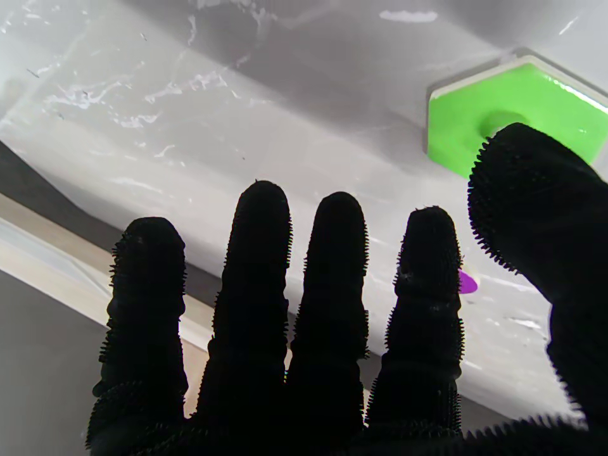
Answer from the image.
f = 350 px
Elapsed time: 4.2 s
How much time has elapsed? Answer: 4.2 seconds have elapsed.
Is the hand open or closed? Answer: The hand is open, with its fingers extended.
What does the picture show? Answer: A black, ridged robotic hand reaches over a shiny, pale grey surface with a bright green piece and a partly hidden purple one on it.
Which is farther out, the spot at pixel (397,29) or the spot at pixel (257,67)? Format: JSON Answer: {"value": "spot at pixel (257,67)"}
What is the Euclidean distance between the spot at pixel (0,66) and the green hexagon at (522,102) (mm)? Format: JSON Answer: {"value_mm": 291}
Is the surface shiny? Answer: Yes, it is.
